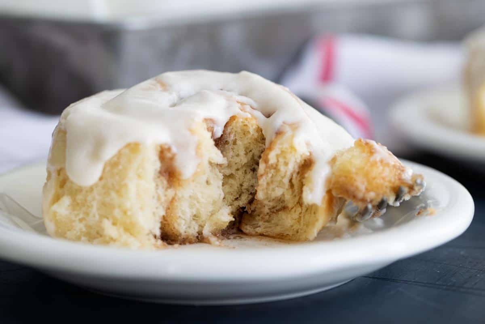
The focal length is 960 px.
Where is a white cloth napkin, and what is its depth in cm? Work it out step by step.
Pixel: (371, 75)
Endpoints: (281, 81), (460, 71)
Apparent size = √((460 - 281)² + (81 - 71)²) = 179 px
Actual size ≈ 9.0 cm
Distance = focal length × actual size / apparent size = 960 × 9.0 / 179 = 48.3 cm
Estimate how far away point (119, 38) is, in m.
0.36
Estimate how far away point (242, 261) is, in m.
0.18
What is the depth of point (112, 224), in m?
0.21
